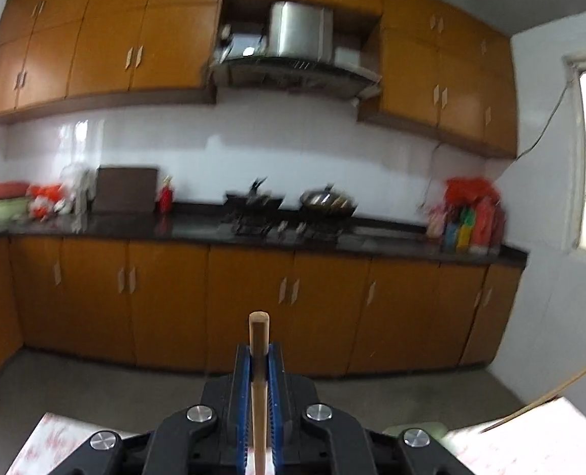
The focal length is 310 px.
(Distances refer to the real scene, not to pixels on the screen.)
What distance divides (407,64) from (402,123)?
355 millimetres

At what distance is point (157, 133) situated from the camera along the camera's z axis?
1.668m

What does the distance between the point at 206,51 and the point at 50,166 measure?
127.1 centimetres

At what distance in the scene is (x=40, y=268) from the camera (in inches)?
45.76

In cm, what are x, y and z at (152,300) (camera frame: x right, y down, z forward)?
(-63.1, 27.7, 128.5)

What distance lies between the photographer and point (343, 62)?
1.748 metres

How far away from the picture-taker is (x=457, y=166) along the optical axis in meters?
1.976

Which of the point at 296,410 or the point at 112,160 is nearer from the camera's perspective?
the point at 296,410

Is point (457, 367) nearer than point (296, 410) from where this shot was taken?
No

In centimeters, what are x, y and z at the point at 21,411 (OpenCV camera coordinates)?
(-117.3, 73.0, 80.6)

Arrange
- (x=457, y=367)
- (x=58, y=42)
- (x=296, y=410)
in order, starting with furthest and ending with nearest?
(x=457, y=367) → (x=58, y=42) → (x=296, y=410)

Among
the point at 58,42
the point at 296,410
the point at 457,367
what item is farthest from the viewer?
the point at 457,367

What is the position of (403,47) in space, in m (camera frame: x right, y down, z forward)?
(0.634, -1.067, 1.433)

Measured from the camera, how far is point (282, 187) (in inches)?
72.03

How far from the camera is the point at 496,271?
5.055 feet

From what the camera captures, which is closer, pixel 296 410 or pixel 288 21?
pixel 296 410

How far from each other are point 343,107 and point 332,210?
73.5 centimetres

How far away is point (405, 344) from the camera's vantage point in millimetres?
1535

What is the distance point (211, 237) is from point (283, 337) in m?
0.572

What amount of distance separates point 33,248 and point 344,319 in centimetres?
157.8

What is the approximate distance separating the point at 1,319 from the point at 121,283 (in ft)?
2.447

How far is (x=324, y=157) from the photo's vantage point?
1.839 m

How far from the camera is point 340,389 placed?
4.816ft
